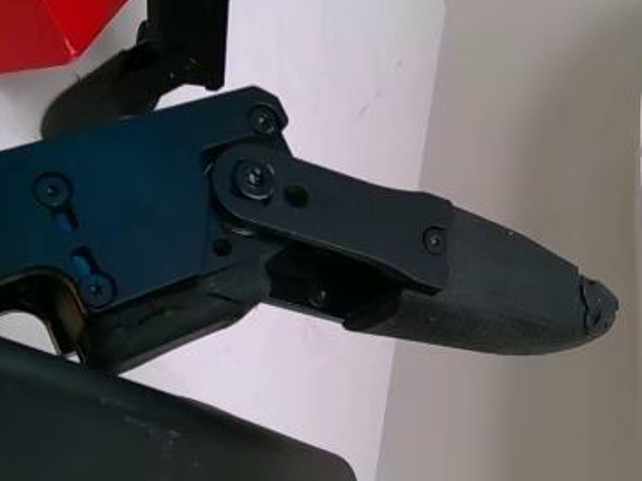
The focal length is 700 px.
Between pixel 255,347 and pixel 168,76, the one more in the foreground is pixel 168,76.
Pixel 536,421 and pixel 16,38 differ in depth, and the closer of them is pixel 16,38.
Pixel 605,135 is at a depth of eight hundred seventy-five millimetres.
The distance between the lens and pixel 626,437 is six hundred ninety-three millimetres.
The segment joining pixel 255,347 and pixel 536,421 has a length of four hundred nine millimetres.
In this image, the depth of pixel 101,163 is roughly eighty-two millimetres.
